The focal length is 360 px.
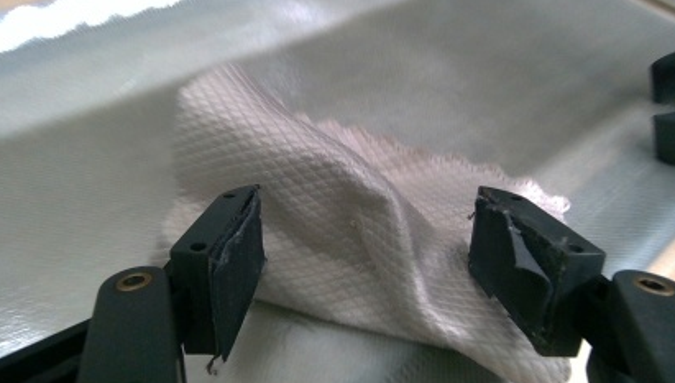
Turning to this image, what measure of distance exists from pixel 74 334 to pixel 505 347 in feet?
0.310

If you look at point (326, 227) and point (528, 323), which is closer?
point (528, 323)

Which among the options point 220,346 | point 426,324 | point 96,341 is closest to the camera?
point 96,341

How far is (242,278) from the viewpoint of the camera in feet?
0.289

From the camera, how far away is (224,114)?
13.4 cm

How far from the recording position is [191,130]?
0.448 ft

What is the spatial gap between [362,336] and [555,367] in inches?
2.49

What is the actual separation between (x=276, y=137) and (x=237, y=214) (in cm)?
4.6

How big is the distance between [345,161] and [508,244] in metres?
0.057

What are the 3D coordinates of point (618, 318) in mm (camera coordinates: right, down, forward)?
(49, 22, 61)

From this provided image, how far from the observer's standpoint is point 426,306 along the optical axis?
0.370 feet

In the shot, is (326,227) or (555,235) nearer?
(555,235)

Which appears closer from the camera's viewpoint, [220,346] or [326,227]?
[220,346]

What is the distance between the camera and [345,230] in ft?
0.416

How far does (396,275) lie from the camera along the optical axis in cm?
11.9

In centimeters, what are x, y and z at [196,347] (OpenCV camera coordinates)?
(-3.0, 3.3, 7.5)

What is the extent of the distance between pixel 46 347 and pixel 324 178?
0.082 m

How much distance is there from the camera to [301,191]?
4.88 inches

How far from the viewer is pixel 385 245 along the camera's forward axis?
0.386 feet

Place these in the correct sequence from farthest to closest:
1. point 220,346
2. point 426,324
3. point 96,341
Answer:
point 426,324 → point 220,346 → point 96,341

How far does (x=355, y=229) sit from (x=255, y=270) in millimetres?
40

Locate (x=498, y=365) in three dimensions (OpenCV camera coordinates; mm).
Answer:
(41, 44, 89)

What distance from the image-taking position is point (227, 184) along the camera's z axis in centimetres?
13.1
